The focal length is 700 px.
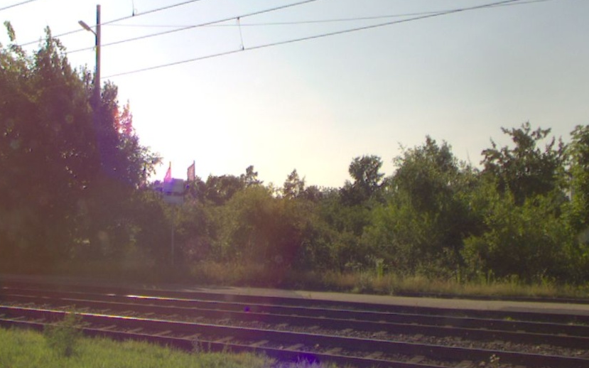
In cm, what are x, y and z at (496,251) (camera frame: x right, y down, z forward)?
(595, 199, 2173)

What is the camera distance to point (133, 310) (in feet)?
50.0

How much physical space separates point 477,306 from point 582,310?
2.12 metres

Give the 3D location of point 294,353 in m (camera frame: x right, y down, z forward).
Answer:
(-0.01, 2.21, 9.41)

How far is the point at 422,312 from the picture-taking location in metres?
14.9

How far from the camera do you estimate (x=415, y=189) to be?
83.5ft

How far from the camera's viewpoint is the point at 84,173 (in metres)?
29.3

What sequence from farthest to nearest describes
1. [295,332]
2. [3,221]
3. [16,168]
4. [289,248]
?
[3,221]
[16,168]
[289,248]
[295,332]

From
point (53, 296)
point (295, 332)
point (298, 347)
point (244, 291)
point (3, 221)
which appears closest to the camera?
point (298, 347)

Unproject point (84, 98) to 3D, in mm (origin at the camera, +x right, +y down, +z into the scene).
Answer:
(-9468, -3723, 30688)

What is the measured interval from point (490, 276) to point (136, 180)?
15.4 meters

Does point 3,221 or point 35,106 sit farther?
point 3,221

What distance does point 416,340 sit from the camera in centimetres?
1118

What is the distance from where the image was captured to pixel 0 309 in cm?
1482

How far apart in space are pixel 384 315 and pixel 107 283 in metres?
11.7

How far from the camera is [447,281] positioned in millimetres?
21485

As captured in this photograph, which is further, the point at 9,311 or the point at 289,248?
the point at 289,248

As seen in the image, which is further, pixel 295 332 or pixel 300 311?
pixel 300 311

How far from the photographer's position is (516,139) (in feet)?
131

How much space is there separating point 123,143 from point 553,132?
23.1 meters

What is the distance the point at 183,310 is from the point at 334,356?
629 cm

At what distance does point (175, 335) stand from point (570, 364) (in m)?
6.15

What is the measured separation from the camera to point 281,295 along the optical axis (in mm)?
18935
